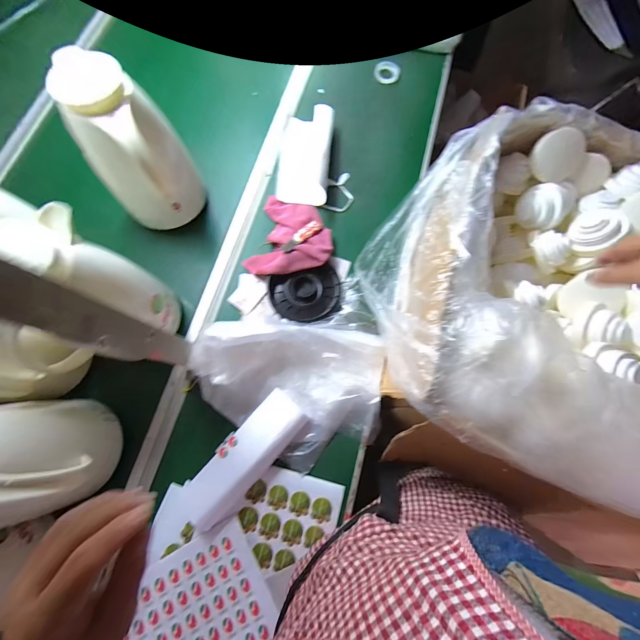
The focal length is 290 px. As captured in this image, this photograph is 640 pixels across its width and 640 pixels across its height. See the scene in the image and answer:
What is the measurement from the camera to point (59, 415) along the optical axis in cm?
42.9

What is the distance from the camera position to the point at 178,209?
57.2 cm

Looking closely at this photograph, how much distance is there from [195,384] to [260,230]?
340 millimetres

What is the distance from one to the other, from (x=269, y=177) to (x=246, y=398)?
479mm

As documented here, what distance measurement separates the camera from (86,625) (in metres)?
0.185

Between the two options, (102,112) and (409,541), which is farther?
(102,112)

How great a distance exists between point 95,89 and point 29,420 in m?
0.457

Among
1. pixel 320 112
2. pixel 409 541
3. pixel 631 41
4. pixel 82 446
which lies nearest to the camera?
pixel 409 541

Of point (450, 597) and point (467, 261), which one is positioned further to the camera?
point (467, 261)

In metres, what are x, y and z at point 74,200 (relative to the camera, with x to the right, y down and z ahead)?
(-0.463, -0.225, 0.555)

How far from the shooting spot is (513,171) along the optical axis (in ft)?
1.935

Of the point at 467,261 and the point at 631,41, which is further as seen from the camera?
the point at 631,41

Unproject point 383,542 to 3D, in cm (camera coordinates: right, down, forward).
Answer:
(7.1, 24.9, 33.0)

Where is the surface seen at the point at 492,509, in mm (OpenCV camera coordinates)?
(263, 290, 449)

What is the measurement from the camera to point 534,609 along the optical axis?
0.174 metres

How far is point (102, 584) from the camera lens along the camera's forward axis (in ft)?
0.620

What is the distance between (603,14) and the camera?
4.175ft

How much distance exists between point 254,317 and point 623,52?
192.6cm

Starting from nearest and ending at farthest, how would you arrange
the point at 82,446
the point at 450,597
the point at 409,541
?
the point at 450,597 < the point at 409,541 < the point at 82,446

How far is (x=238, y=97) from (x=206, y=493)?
1436mm

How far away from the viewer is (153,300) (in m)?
0.477

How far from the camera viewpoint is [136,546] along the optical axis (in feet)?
0.685

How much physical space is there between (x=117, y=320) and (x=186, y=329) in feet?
0.876
